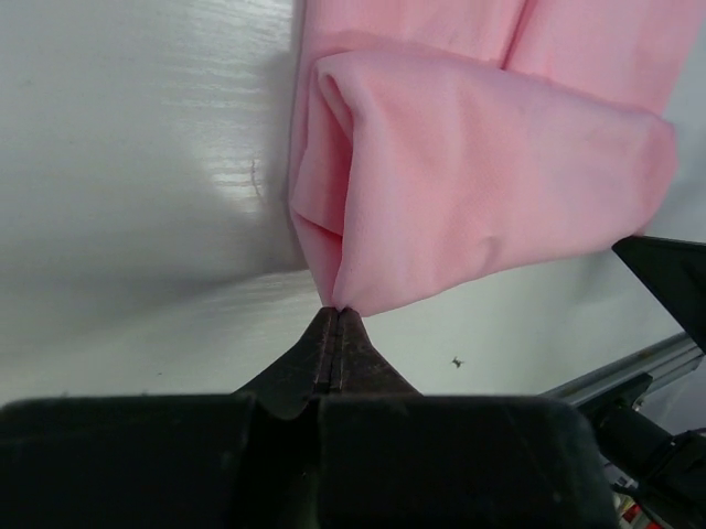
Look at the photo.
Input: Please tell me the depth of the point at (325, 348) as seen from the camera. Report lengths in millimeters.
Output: Roughly 104 millimeters.
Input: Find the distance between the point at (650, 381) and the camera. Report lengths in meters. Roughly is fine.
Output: Depth: 0.53 meters.
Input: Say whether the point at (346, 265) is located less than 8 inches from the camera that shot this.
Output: yes
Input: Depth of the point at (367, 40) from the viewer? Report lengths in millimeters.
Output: Close to 138 millimeters.
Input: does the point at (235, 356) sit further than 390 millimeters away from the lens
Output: no
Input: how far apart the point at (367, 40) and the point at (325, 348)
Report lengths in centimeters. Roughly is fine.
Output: Somewhere around 10 centimeters.
